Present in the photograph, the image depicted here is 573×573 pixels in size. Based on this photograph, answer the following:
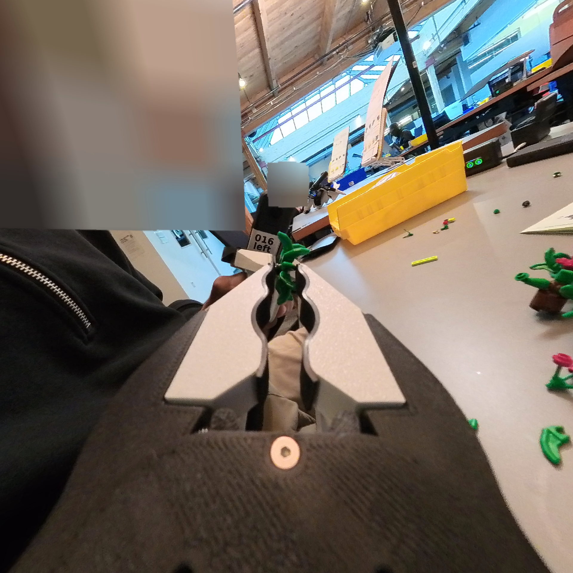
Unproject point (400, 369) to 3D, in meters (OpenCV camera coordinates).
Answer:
(0.034, 0.025, 0.072)

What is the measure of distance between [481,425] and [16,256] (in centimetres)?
31.0

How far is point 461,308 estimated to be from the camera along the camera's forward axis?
0.726 ft

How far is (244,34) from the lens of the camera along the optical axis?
3.702 meters

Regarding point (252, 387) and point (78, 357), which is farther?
point (78, 357)

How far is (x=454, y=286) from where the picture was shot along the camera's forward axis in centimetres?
25.6

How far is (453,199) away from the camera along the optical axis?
0.525 m

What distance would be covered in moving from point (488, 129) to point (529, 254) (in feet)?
2.620

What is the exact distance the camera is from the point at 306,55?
16.225ft

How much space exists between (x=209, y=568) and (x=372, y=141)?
165.7cm

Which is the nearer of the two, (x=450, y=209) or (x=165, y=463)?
(x=165, y=463)

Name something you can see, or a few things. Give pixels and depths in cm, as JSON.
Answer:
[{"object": "brown-potted plant", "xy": [551, 288], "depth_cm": 16.5}, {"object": "yellow bin", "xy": [400, 195], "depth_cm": 53.1}]

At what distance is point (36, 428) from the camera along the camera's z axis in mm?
134

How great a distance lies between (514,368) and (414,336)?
0.074 meters

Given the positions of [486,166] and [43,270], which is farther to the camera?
[486,166]

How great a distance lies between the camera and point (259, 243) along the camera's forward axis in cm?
31.1

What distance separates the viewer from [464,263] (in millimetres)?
284

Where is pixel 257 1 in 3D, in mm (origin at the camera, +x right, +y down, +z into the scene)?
(-360, -3595, 3037)
